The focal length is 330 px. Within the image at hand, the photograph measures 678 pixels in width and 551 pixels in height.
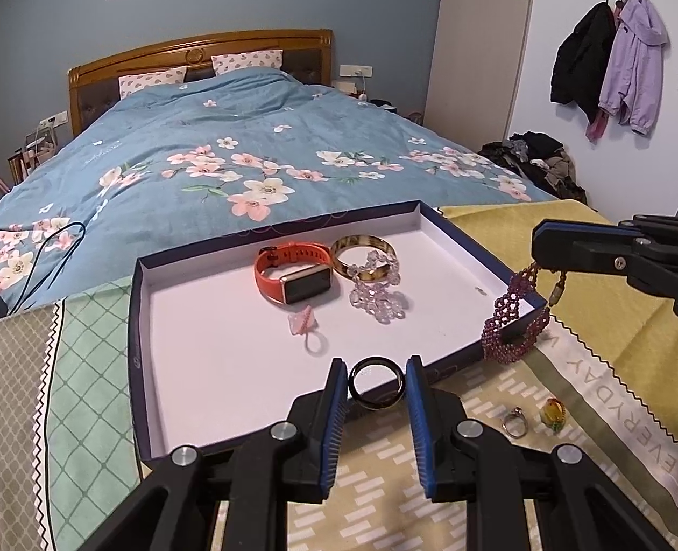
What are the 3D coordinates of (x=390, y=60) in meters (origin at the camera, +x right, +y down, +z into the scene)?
(0.353, -1.651, 2.137)

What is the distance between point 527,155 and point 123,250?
174.0cm

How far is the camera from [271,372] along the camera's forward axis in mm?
212

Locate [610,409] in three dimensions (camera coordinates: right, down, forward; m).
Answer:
(0.206, 0.104, 0.176)

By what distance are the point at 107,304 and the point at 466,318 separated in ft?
1.05

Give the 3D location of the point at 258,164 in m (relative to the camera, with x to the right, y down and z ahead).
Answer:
(-0.194, -0.262, 0.739)

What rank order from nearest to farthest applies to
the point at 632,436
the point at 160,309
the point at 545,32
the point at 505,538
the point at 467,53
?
the point at 505,538, the point at 632,436, the point at 160,309, the point at 545,32, the point at 467,53

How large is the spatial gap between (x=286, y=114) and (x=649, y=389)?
1.34 meters

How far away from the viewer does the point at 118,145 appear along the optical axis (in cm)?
80.5

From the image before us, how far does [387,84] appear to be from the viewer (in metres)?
2.26

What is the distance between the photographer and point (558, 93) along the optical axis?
124.3cm

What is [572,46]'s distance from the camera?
3.405ft

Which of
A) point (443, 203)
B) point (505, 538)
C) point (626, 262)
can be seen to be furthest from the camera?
point (443, 203)

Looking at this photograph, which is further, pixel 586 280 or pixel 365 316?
pixel 586 280

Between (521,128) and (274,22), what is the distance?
174.0cm

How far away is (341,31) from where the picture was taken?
1.89 m

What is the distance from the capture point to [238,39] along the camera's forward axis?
1.64 m

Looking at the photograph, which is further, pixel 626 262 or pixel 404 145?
pixel 404 145

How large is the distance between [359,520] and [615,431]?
0.20 m

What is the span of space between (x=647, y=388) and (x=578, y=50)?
1.68 metres

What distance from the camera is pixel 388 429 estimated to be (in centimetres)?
18.2

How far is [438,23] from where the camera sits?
198.3cm

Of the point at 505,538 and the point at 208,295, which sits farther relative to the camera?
the point at 208,295
